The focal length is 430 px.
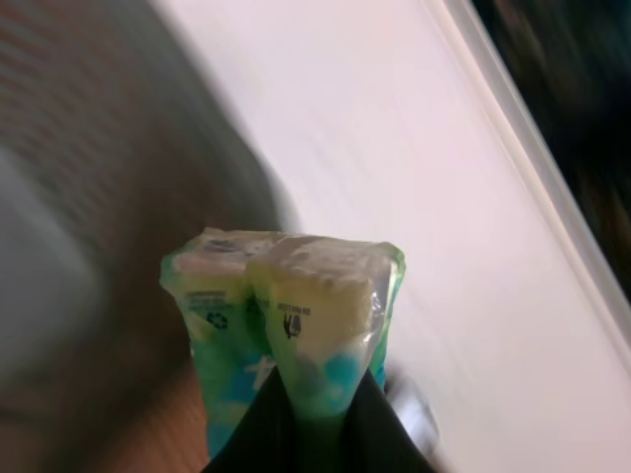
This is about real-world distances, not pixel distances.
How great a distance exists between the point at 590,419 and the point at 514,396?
96 mm

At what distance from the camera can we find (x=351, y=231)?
0.632m

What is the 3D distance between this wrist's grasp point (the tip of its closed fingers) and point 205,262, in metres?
0.037

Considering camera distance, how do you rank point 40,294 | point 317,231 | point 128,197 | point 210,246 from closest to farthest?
point 210,246
point 40,294
point 128,197
point 317,231

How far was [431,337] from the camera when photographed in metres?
0.649

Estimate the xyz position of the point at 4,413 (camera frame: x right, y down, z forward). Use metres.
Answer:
(-0.263, 0.149, 0.354)

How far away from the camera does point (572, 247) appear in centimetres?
50.0

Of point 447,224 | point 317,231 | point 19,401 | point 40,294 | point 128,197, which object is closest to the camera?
point 19,401

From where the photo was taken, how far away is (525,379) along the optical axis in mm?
599

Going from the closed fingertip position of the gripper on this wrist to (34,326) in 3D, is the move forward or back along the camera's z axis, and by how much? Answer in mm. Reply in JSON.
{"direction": "forward", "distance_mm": 291}

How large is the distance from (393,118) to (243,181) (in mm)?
231

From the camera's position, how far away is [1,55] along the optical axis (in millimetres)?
418

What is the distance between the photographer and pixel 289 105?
0.586 m

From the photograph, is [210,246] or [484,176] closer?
[210,246]

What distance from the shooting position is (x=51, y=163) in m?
0.434

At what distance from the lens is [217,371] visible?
0.358ft

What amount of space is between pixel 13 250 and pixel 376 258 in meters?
0.421

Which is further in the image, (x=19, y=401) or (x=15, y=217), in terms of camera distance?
(x=15, y=217)

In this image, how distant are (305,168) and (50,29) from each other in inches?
13.65

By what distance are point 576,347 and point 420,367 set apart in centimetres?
23.3

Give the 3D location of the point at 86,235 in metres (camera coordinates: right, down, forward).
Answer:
(-0.239, -0.001, 0.441)

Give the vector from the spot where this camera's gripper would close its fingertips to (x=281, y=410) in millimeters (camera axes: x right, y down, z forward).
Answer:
(-4, -3, -20)

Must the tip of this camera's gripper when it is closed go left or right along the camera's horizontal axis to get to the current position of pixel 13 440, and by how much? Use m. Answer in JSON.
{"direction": "left", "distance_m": 0.254}

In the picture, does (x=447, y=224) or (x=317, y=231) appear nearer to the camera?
(x=447, y=224)

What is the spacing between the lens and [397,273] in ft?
0.330

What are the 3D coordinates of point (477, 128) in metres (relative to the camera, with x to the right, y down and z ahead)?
(0.181, -0.121, 0.478)

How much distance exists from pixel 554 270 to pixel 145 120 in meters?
0.533
